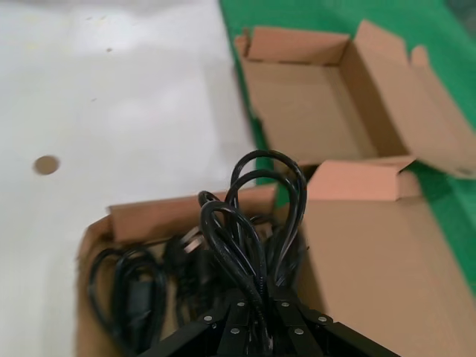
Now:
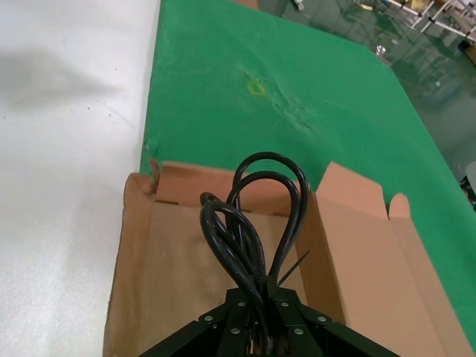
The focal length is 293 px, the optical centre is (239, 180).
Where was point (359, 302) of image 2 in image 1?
[393, 100]
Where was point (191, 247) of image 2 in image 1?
[277, 84]
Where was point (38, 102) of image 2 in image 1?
[152, 11]
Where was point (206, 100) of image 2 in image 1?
out of view
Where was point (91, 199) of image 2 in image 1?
[208, 64]
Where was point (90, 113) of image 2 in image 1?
[186, 15]
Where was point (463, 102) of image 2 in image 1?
out of view
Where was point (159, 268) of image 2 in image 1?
[262, 95]
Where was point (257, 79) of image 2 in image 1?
out of view
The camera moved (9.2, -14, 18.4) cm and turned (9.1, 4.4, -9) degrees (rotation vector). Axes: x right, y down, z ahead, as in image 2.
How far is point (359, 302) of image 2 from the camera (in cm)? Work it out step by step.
Same point in image 1: (393, 100)
Lens distortion: small
Corrected for the turn = (393, 100) rotated by (-9.1, -4.4, 9) degrees = (369, 172)
Parallax in y = 172 - 302 = -130 px
Pixels from centre = 172 - 180 = -8 px
Depth = (focal length * move down - pixels from centre * move ahead) / parallax = (293 * (-14) - (-8) * 18.4) / (-130) = (-4102 - (-147.2)) / (-130) = -3954.8 / (-130) = 30.4 cm
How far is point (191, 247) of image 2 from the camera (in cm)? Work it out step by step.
Same point in image 1: (277, 84)
Lens distortion: small
Corrected for the turn = (277, 84) rotated by (-9.1, -4.4, 9) degrees = (264, 139)
Parallax in y = 139 - 247 = -108 px
Pixels from centre = 139 - 180 = -41 px
Depth = (focal length * move down - pixels from centre * move ahead) / parallax = (293 * (-14) - (-41) * 18.4) / (-108) = (-4102 - (-754.4)) / (-108) = -3347.6 / (-108) = 31.0 cm
